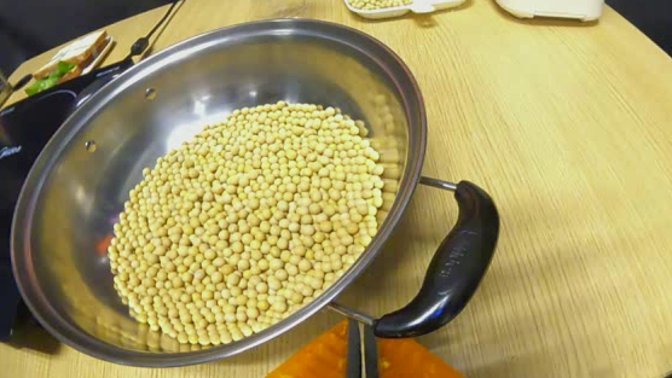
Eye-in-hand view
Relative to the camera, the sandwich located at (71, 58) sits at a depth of 18.3 inches.
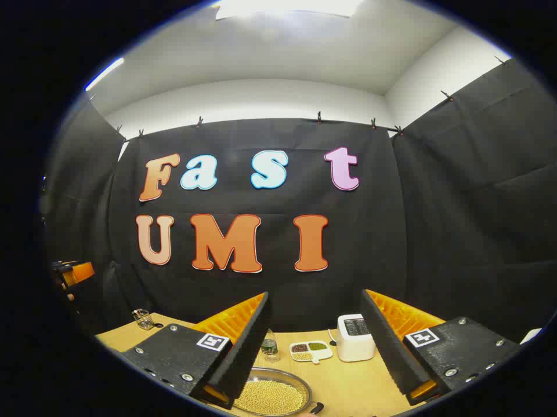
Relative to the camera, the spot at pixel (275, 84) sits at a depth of 65.6 inches.
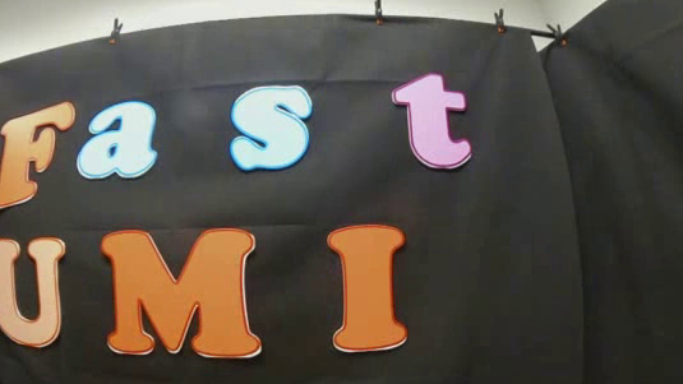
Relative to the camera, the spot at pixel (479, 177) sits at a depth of 39.4 inches.
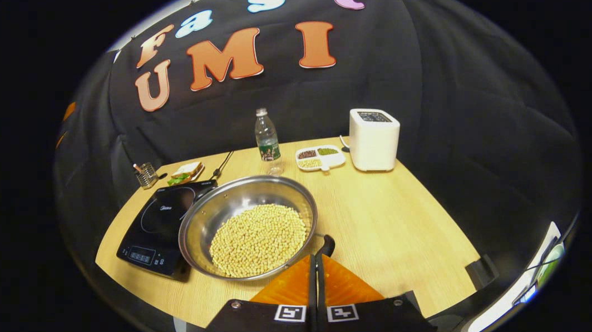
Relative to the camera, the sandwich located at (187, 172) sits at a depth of 24.0 inches.
